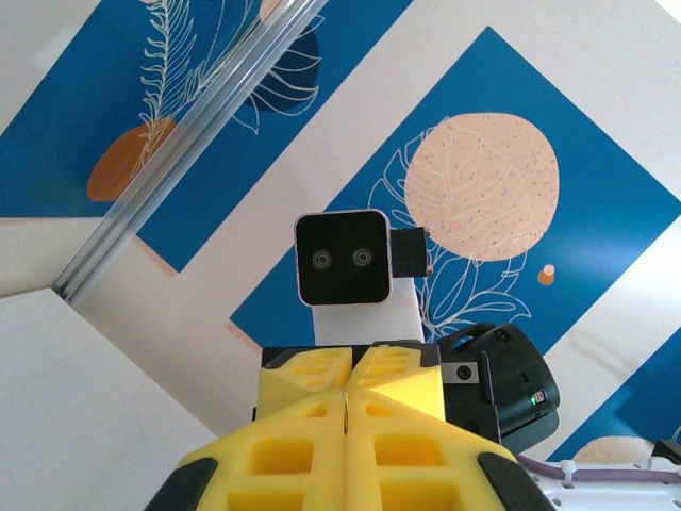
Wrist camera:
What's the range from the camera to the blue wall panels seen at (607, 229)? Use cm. It's 65.0 cm away.
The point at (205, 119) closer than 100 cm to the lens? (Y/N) Y
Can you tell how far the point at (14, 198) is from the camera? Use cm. 46.5 cm from the camera.
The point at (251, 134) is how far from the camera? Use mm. Roughly 669 mm from the viewpoint.
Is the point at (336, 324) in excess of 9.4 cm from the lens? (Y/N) Y
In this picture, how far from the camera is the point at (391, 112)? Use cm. Roughly 65.5 cm from the viewpoint.
